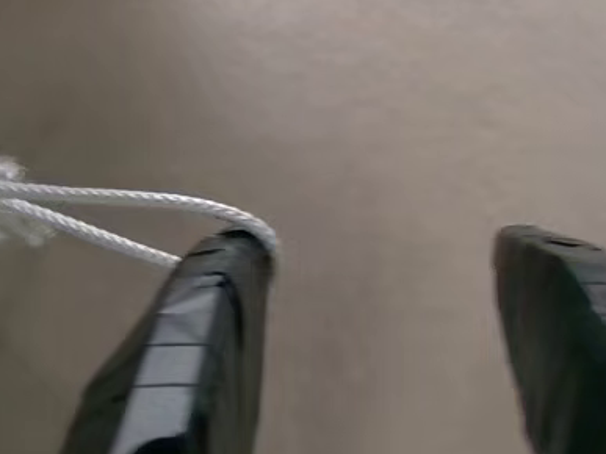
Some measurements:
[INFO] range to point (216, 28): 17.0cm
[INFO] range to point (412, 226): 14.1cm
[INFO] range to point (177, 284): 7.8cm
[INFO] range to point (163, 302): 7.4cm
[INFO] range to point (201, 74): 16.0cm
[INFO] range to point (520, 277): 9.1cm
